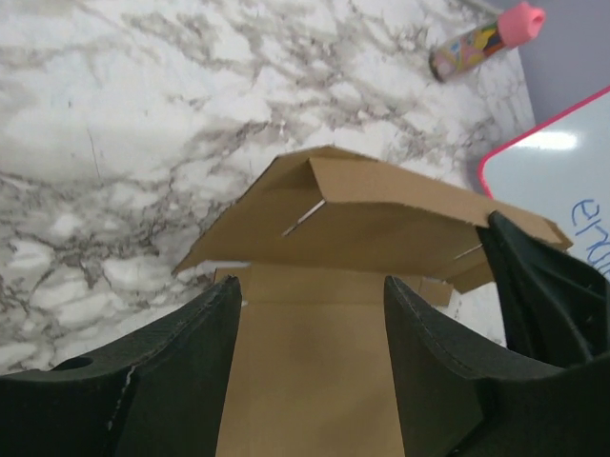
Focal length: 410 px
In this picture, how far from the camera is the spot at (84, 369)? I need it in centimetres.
7.0
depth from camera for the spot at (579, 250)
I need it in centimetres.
53.0
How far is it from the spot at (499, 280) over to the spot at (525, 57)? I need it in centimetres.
70.0
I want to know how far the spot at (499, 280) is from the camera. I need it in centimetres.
24.3
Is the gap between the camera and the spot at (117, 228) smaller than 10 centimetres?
no
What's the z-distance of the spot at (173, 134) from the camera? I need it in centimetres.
29.3
